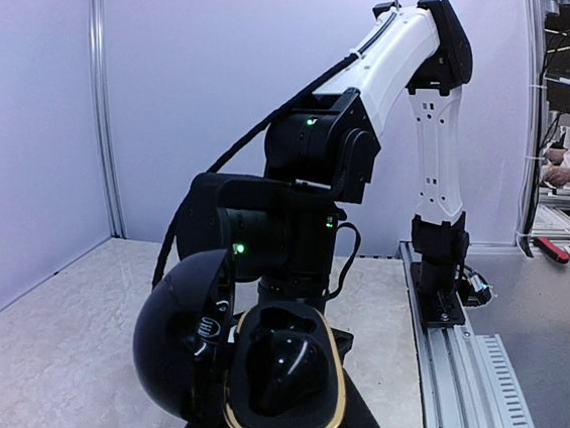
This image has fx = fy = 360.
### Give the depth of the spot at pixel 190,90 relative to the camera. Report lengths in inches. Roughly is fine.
30 inches.

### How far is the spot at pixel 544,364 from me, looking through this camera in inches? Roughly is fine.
14 inches.

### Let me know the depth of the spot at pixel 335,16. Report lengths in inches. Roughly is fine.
26 inches.

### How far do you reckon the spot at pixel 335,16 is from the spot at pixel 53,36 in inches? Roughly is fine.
25 inches.

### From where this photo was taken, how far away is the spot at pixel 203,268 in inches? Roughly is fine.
3 inches.

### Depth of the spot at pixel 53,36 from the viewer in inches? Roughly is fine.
24 inches.

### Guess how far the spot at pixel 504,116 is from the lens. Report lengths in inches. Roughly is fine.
25 inches.

